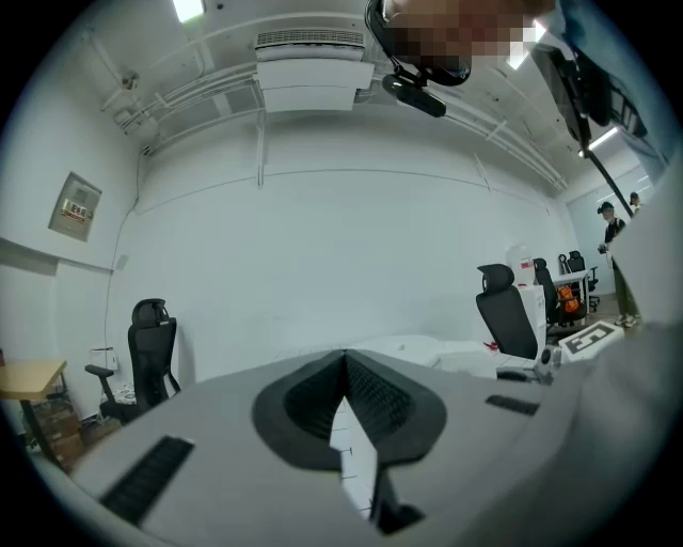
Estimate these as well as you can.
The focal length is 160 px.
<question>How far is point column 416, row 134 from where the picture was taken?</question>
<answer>131 centimetres</answer>
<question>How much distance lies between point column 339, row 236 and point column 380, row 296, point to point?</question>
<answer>50 centimetres</answer>
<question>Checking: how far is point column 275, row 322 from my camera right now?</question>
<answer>97 centimetres</answer>
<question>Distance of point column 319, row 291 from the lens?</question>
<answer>103 centimetres</answer>
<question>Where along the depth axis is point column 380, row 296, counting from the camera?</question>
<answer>107 centimetres</answer>
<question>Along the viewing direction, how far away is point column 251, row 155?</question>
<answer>109 centimetres</answer>
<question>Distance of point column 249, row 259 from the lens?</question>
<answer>100 centimetres</answer>
